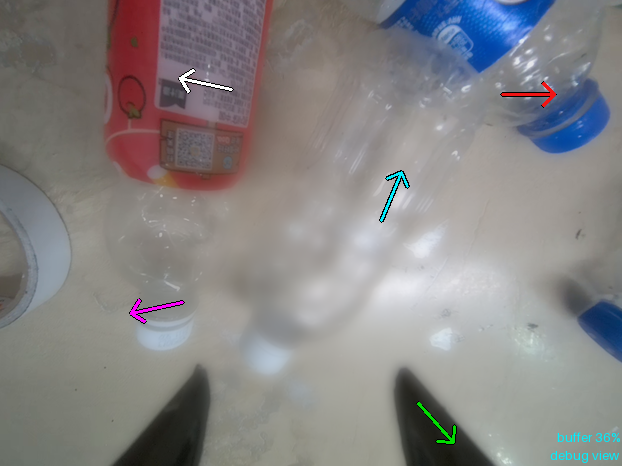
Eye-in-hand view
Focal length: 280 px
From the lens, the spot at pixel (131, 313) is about nineteen centimetres away.
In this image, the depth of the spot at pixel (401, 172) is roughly eleven centimetres.
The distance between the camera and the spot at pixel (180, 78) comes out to ten centimetres.
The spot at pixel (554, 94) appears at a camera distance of twelve centimetres.
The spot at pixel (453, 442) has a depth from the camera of seven centimetres.
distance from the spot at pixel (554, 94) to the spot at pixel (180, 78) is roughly fifteen centimetres
